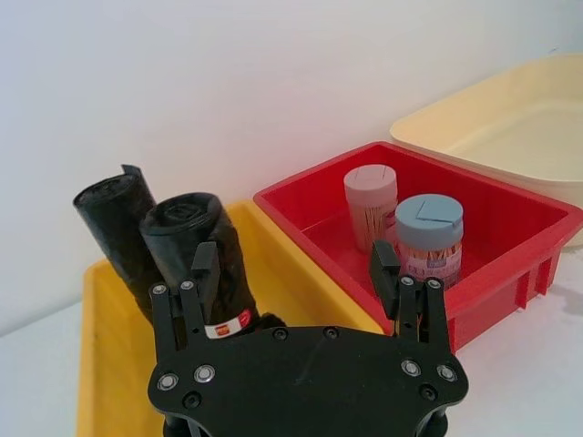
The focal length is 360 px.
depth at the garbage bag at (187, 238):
18.5 cm.
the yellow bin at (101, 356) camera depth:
28.2 cm.
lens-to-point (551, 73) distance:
58.9 cm.
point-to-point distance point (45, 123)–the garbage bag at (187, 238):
29.4 cm.
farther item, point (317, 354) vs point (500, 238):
Point (500, 238).
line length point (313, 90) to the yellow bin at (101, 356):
39.1 cm.
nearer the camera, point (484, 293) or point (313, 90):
Point (484, 293).
